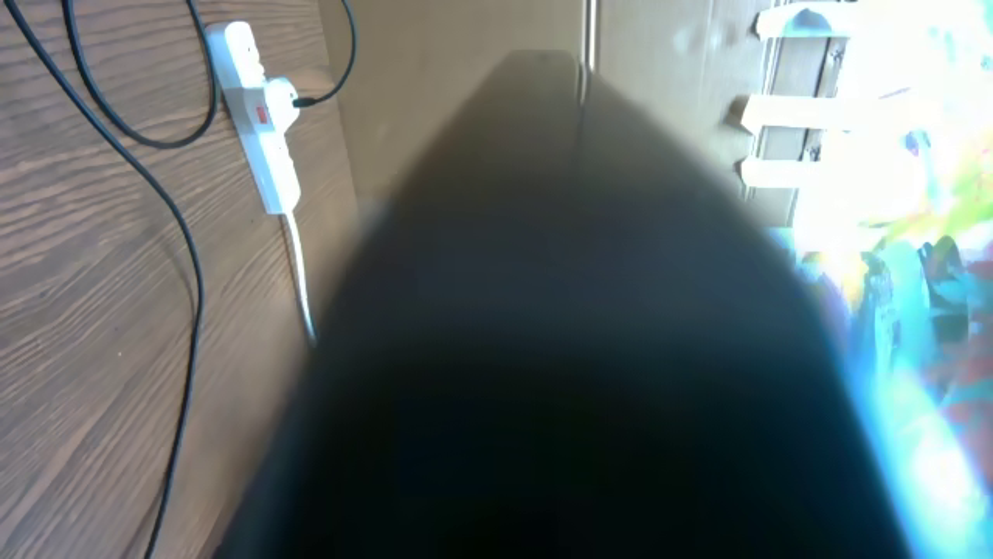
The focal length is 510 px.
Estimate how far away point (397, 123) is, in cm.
89.2
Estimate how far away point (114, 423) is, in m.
0.36
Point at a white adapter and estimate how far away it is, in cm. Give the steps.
Position in the image: (259, 98)
Edges: (234, 125), (292, 104)
Apparent size = sqrt((292 - 234)**2 + (125 - 104)**2) = 62 px
Real size ~ 6.5 cm
Depth = focal length * real size / apparent size = 510 * 6.5 / 62 = 53.5 cm
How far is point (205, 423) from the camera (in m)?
0.46
